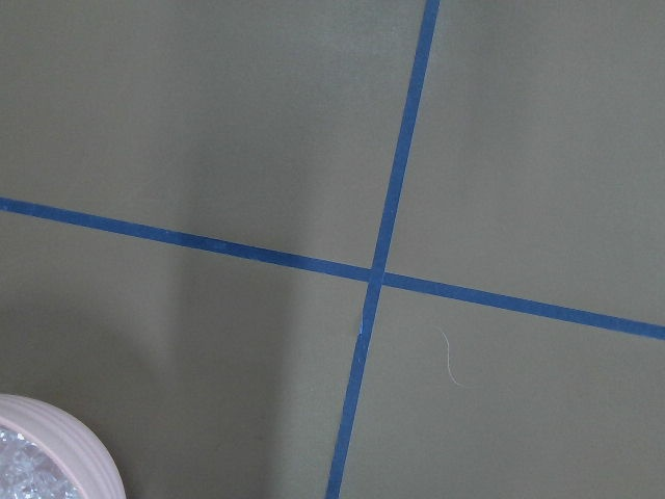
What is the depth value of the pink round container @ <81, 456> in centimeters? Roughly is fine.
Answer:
about 29 centimeters
